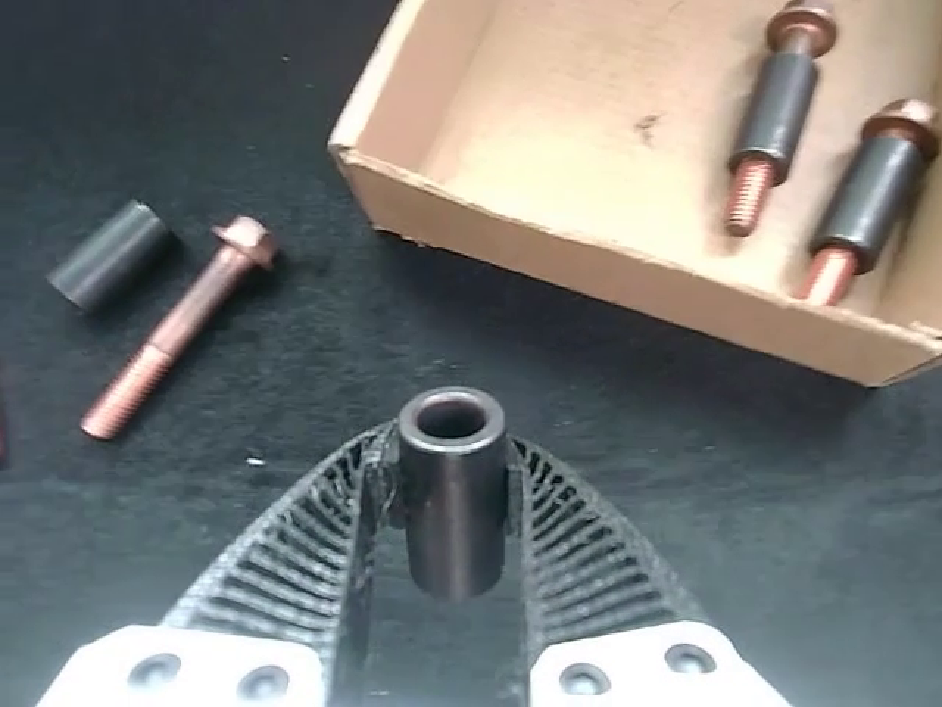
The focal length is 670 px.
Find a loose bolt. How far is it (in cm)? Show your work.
Position in the image: (178, 332)
Endpoints: (81, 425), (261, 225)
Apparent size = √((261 - 81)² + (425 - 225)²) = 269 px
True size ≈ 7.4 cm
Distance = focal length × true size / apparent size = 670 × 7.4 / 269 = 18.4 cm
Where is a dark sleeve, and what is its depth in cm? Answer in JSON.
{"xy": [452, 494], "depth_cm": 10.9}
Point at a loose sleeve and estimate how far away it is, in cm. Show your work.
Position in the image: (109, 254)
Endpoints: (64, 297), (158, 218)
Apparent size = √((158 - 64)² + (297 - 218)²) = 123 px
True size ≈ 3.4 cm
Distance = focal length × true size / apparent size = 670 × 3.4 / 123 = 18.5 cm
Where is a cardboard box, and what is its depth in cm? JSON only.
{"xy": [589, 254], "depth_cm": 16.1}
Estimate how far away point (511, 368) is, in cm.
18.7
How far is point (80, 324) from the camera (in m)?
0.204
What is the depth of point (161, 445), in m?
0.189
